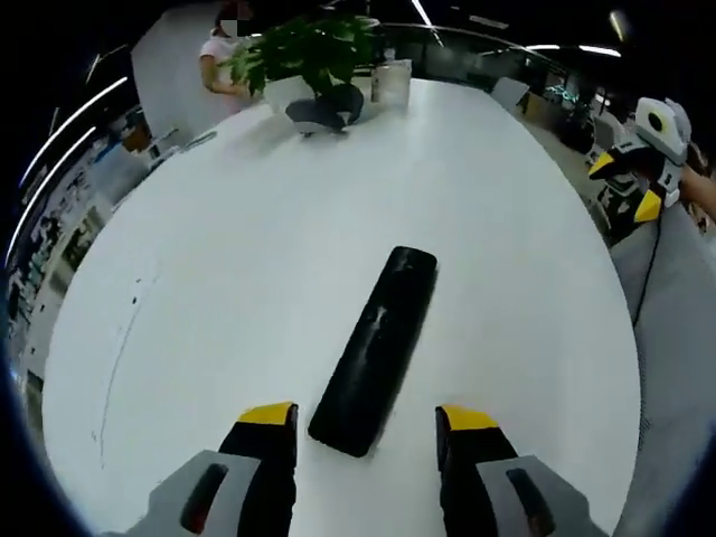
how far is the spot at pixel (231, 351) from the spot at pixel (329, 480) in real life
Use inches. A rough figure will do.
5
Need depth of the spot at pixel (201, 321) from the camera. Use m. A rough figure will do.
0.18
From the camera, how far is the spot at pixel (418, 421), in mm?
139
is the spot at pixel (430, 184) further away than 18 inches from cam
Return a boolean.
False
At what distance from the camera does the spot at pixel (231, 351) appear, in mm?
167
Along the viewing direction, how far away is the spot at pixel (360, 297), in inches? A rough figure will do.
7
